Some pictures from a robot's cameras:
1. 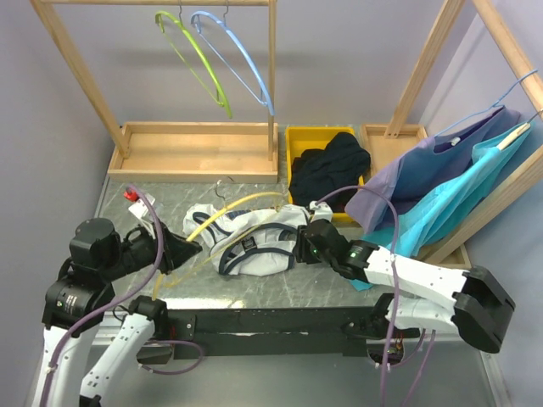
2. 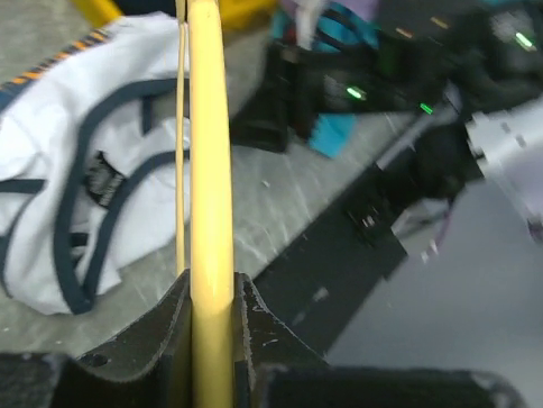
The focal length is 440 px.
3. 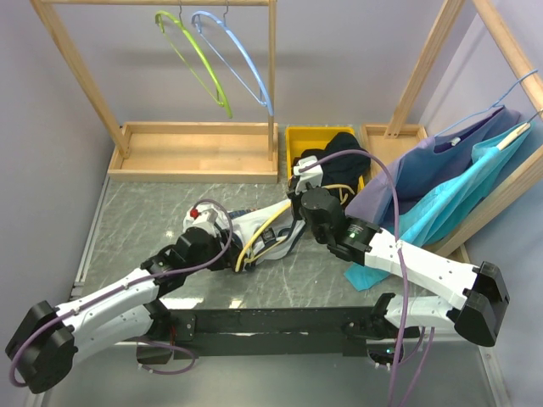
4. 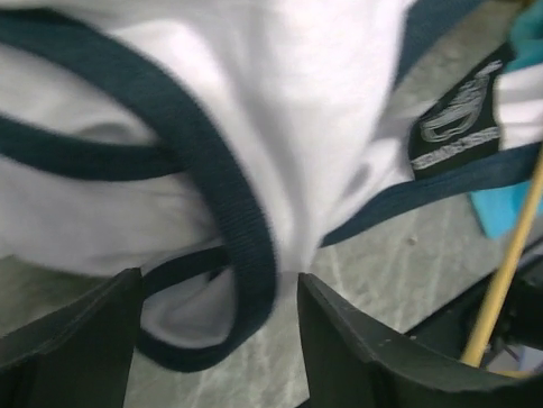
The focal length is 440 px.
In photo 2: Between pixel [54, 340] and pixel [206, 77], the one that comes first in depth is pixel [206, 77].
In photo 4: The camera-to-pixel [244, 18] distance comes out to 11.1 centimetres.
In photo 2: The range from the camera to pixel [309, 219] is 56.9 centimetres.
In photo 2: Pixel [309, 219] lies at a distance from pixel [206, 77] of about 44.4 centimetres.
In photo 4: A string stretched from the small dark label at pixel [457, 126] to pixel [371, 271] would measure 16.6 centimetres.
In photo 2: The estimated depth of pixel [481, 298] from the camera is 69.1 centimetres.
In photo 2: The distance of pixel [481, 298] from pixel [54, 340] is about 60.9 centimetres.
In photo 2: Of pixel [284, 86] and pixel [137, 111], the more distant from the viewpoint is pixel [137, 111].
